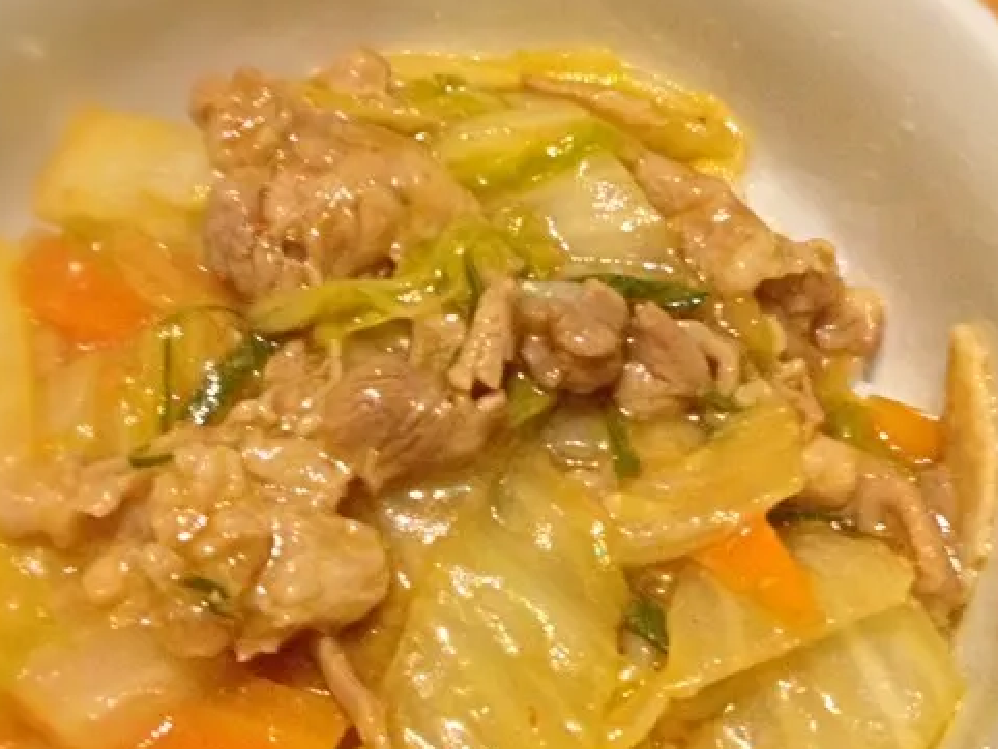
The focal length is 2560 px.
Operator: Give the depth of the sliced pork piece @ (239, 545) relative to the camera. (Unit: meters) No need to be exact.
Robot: 0.29 m
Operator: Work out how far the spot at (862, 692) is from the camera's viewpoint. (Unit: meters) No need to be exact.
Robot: 0.30 m
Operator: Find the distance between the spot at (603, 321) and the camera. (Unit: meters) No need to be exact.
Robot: 0.31 m
